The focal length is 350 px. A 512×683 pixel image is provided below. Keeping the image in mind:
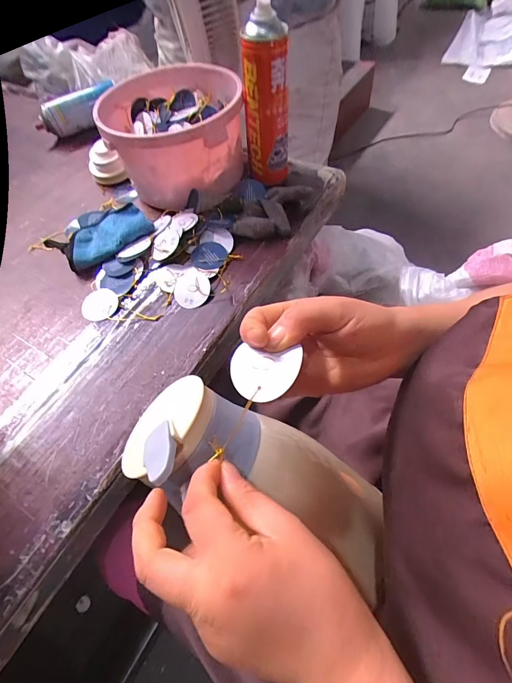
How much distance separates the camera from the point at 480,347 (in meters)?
0.228

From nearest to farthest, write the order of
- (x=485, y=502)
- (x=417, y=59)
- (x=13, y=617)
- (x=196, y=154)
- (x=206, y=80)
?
(x=485, y=502) < (x=13, y=617) < (x=196, y=154) < (x=206, y=80) < (x=417, y=59)

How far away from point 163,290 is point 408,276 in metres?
0.418

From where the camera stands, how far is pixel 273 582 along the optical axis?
0.168 meters

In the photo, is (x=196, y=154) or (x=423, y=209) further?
(x=423, y=209)

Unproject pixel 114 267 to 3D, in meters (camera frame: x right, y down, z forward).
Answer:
(-0.208, -0.108, 0.517)

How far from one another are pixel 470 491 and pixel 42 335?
1.646 feet

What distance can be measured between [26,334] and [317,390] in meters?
0.413

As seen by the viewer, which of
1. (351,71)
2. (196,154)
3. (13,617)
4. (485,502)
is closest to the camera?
(485,502)

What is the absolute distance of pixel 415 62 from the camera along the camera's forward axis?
1.406 metres

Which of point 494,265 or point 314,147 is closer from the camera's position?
point 494,265

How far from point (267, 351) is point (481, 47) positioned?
188.2 cm

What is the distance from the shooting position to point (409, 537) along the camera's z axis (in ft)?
0.682

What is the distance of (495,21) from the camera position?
4.495 ft

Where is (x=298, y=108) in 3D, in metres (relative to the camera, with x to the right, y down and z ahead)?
(0.117, -0.647, 0.981)

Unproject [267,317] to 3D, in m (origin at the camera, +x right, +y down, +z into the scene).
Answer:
(0.008, -0.017, 0.256)

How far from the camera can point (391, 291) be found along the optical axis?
671mm

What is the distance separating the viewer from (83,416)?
0.408m

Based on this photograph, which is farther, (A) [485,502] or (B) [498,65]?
(B) [498,65]

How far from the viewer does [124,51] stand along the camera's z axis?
3.901 feet

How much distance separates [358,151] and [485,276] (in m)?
1.067

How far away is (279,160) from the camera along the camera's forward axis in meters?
0.566

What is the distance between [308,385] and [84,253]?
42.1cm
